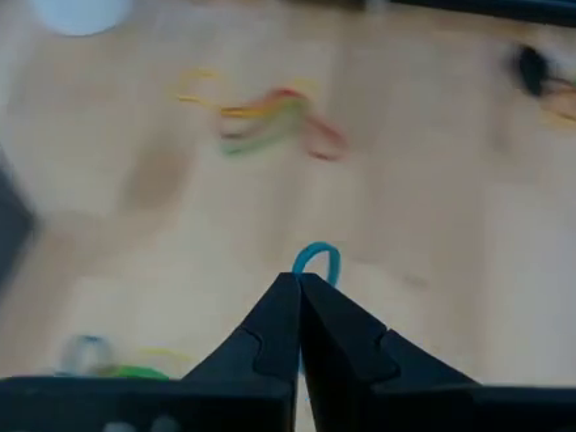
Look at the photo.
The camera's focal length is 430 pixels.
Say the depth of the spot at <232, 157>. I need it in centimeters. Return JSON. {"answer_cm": 35.4}
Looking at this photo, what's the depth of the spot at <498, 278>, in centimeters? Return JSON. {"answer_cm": 31.7}
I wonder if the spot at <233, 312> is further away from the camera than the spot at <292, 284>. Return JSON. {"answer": true}
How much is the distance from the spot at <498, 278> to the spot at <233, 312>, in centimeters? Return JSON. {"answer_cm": 19.0}
